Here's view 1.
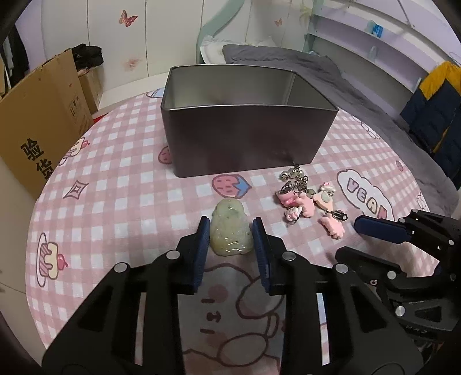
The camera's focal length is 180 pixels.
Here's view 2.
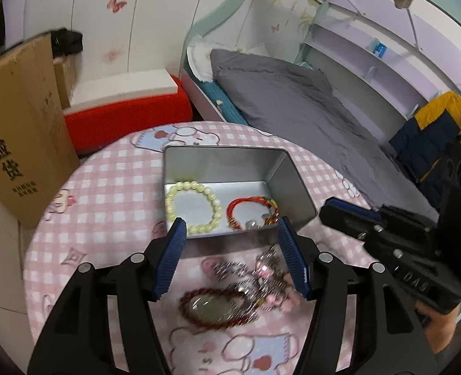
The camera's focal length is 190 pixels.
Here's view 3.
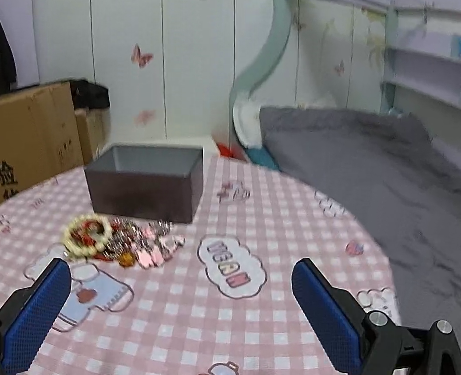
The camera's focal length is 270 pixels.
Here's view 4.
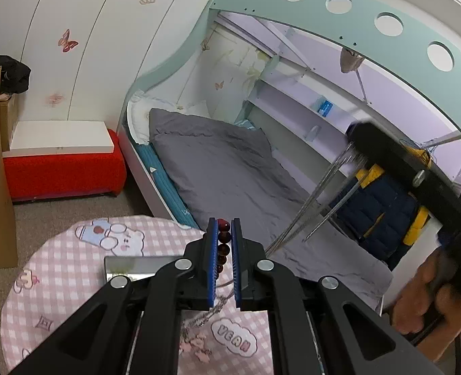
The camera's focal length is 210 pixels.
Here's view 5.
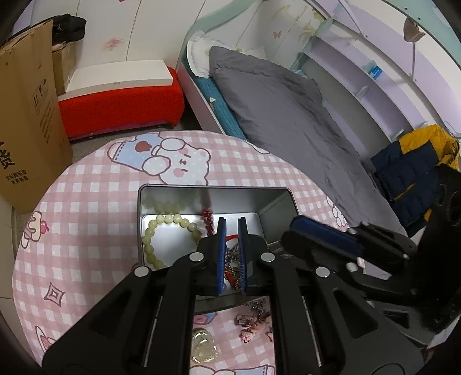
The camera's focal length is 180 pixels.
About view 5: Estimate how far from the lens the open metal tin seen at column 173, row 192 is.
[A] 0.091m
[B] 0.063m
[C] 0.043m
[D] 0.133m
[D] 0.133m
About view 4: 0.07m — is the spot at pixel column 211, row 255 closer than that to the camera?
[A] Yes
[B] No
[B] No
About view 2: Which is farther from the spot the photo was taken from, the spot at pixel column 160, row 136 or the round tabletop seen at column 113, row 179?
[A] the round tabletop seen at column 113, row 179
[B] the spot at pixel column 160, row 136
[B] the spot at pixel column 160, row 136
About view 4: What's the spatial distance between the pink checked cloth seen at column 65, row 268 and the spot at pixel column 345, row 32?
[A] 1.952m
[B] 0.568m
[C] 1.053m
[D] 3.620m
[C] 1.053m
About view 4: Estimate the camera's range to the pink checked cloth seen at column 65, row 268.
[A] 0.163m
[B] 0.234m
[B] 0.234m
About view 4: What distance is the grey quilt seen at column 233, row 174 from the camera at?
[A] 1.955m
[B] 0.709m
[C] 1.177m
[C] 1.177m
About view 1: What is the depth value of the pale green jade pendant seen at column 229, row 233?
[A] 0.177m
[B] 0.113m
[B] 0.113m
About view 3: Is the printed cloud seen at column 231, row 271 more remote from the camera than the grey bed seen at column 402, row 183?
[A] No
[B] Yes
[A] No
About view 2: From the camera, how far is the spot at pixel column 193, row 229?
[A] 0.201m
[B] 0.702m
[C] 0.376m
[A] 0.201m
